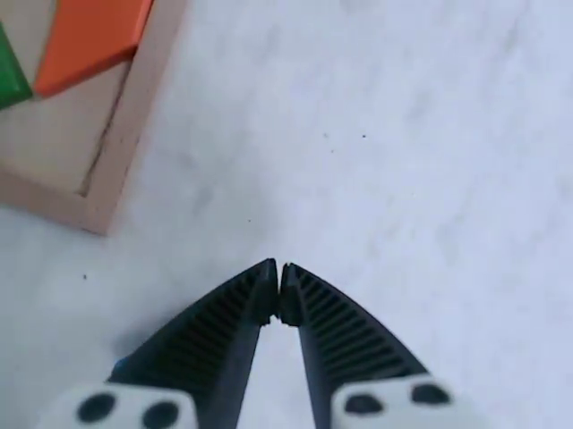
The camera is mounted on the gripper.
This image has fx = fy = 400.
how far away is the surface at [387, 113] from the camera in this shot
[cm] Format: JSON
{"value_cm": 14.5}
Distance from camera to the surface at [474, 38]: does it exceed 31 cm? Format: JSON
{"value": false}
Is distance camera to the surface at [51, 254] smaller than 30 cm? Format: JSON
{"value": true}
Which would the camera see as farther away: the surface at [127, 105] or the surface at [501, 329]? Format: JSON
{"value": "surface at [501, 329]"}
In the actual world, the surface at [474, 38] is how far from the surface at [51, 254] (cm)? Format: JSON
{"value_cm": 16.7}
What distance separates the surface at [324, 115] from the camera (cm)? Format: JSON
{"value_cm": 14.3}
